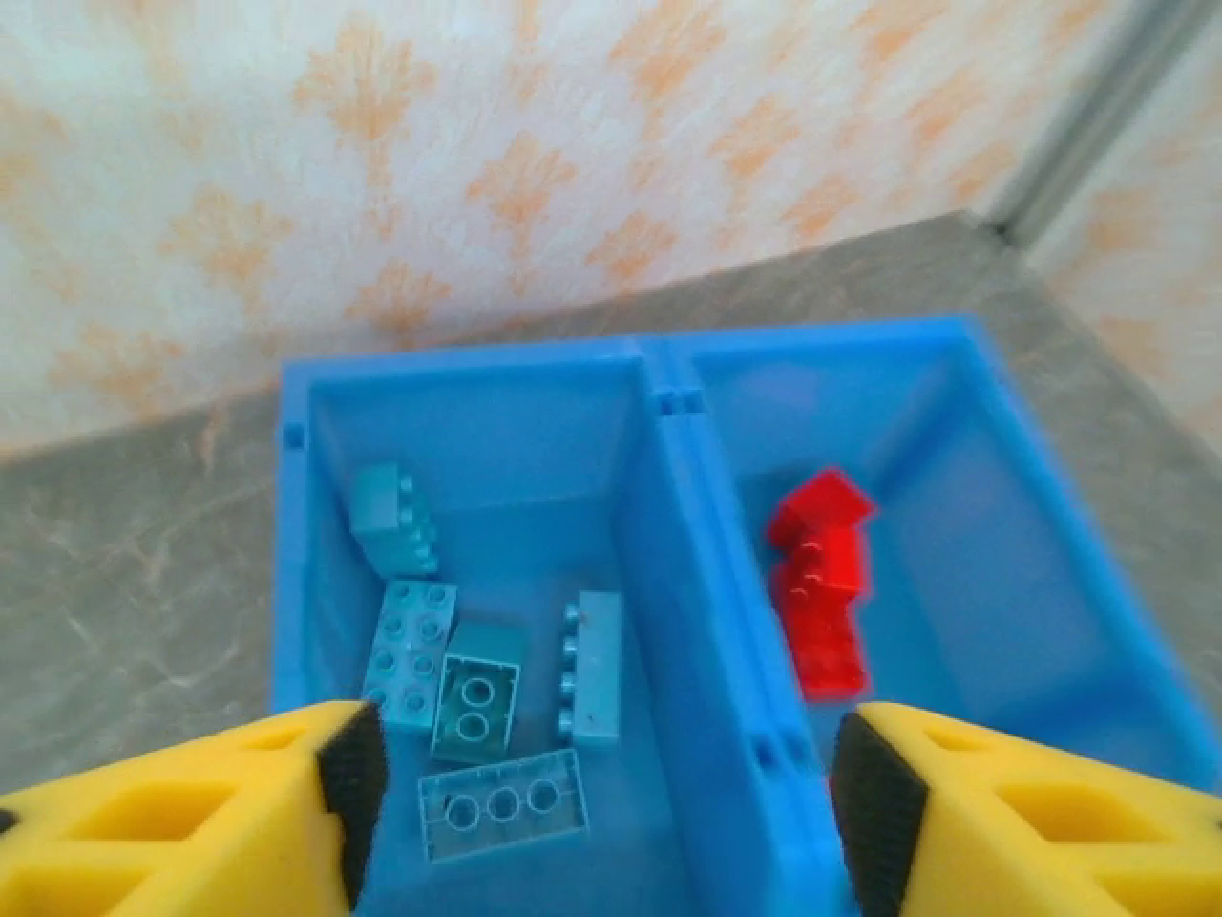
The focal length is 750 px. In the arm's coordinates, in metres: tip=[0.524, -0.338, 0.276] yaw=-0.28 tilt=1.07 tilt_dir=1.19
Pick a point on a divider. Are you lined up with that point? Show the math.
Divider: pixel (697, 554)
Where the gripper would land if lowered straight down: (515, 900)
Gap right in the image ≈ 0.053 m
Gap up in the image ≈ 0.099 m
Image right, in the arm's axes = (cos(yaw), sin(yaw)) = (cos(-0.28), sin(-0.28)) = (0.961, -0.276)
Image up, in the arm's axes = (-sin(yaw), cos(yaw)) = (0.276, 0.961)
Move = gap right × image right + gap up × image up = 0.053 × (0.961, -0.276) + 0.099 × (0.276, 0.961) = (0.078, 0.081) m
Goal = tip + move = (0.524, -0.338) + (0.078, 0.081) = (0.602, -0.257) m
Distance to move = √(0.078² + 0.081²) = 0.112 m
Lined up (within 0.02 m)? 0.112 ≥ 0.02, so no
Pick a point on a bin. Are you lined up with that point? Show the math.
Bin: pixel (459, 367)
Where the gripper would land if lowered straight down: (515, 900)
Gap right in the image ≈ -0.040 m
Gap up in the image ≈ 0.174 m
Image right, in the arm's axes = (cos(yaw), sin(yaw)) = (cos(-0.28), sin(-0.28)) = (0.961, -0.276)
Image up, in the arm's axes = (-sin(yaw), cos(yaw)) = (0.276, 0.961)
Move = gap right × image right + gap up × image up = -0.040 × (0.961, -0.276) + 0.174 × (0.276, 0.961) = (0.010, 0.178) m
Goal = tip + move = (0.524, -0.338) + (0.010, 0.178) = (0.534, -0.160) m
Distance to move = √(0.010² + 0.178²) = 0.178 m
Lined up (within 0.02 m)? 0.178 ≥ 0.02, so no
